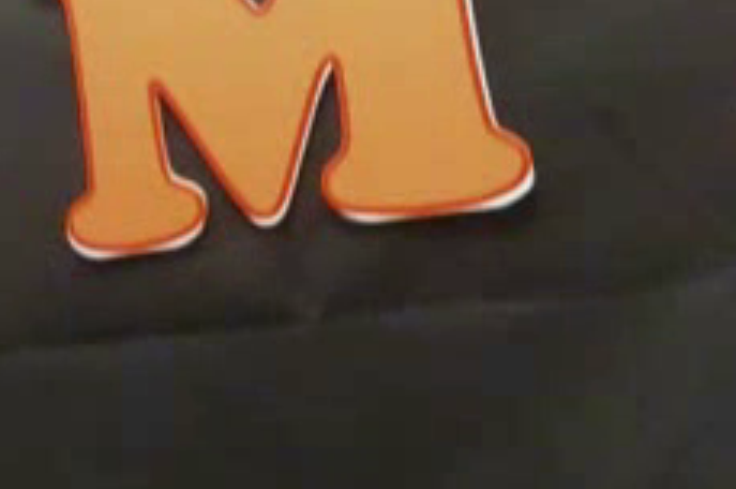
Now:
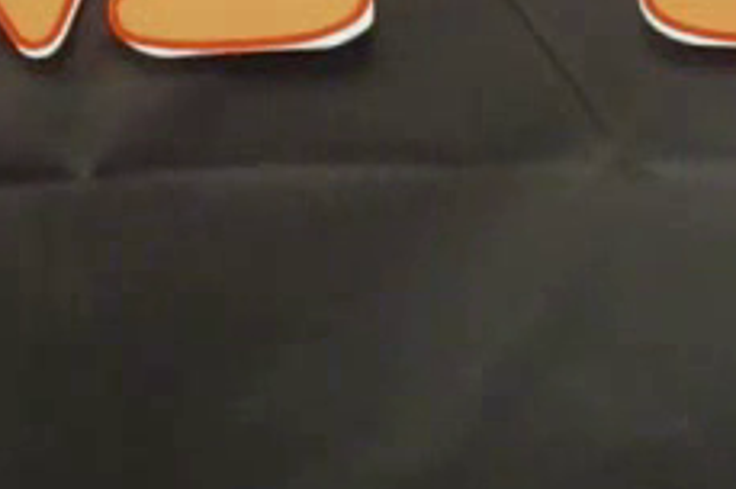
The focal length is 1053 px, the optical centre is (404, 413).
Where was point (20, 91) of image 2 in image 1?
[253, 251]
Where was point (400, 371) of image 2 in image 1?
[581, 461]
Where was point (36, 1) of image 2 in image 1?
[261, 178]
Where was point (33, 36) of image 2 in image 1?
[262, 208]
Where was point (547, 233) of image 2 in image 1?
[691, 343]
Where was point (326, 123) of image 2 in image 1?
[503, 264]
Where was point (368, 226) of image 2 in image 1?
[546, 347]
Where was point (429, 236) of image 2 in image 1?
[596, 352]
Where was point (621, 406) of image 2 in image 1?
out of view
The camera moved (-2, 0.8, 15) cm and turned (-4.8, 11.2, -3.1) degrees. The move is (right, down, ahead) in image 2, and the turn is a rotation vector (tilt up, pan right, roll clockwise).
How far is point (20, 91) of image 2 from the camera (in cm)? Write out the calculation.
Same point in image 1: (253, 251)
Lens distortion: too large to triangulate
Depth by eye: about 58.5 cm
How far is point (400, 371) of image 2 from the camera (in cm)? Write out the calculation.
Same point in image 1: (581, 461)
Lens distortion: too large to triangulate
Depth by eye: about 63.2 cm
